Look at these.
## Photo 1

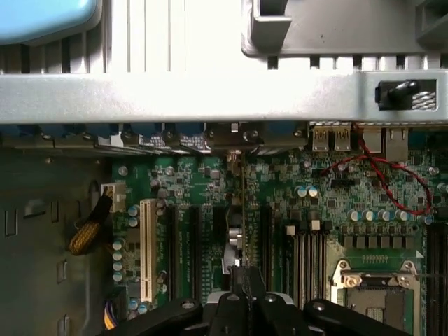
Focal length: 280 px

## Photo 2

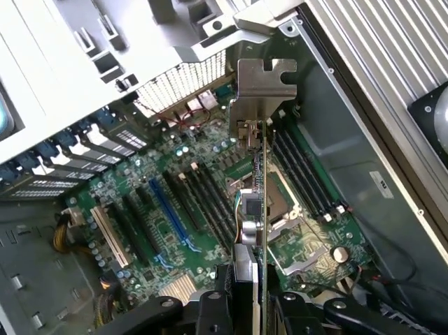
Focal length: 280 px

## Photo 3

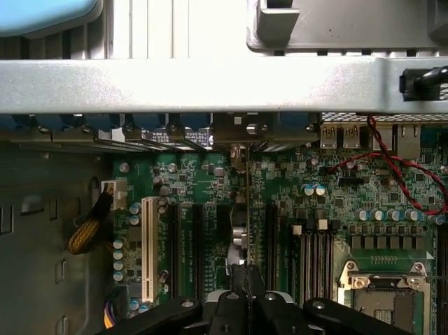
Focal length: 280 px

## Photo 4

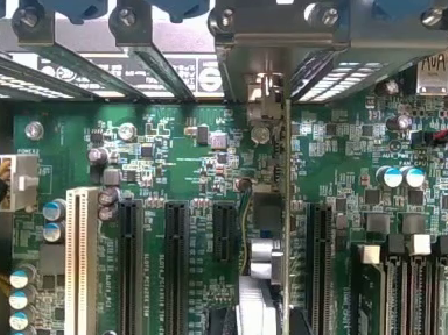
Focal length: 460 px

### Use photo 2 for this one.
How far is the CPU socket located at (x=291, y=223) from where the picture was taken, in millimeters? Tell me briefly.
It's roughly 360 millimetres from the lens.

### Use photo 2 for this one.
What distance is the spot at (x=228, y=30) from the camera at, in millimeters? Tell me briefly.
Maybe 249 millimetres.

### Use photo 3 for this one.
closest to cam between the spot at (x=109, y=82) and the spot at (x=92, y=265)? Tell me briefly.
Should be the spot at (x=109, y=82).

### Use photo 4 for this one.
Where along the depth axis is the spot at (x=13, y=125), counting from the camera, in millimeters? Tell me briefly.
Looks like 215 millimetres.

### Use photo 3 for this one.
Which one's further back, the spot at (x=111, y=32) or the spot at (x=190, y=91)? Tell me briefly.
The spot at (x=111, y=32).

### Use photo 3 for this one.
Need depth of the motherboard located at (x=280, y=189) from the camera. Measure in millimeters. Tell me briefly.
The camera is 234 millimetres from the motherboard located at (x=280, y=189).

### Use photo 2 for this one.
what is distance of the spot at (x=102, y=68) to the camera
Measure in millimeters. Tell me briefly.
About 374 millimetres.

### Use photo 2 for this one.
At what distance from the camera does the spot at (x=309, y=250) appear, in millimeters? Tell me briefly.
It's about 365 millimetres away.

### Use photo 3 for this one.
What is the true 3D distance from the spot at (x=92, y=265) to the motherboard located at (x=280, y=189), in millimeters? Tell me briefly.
About 165 millimetres apart.

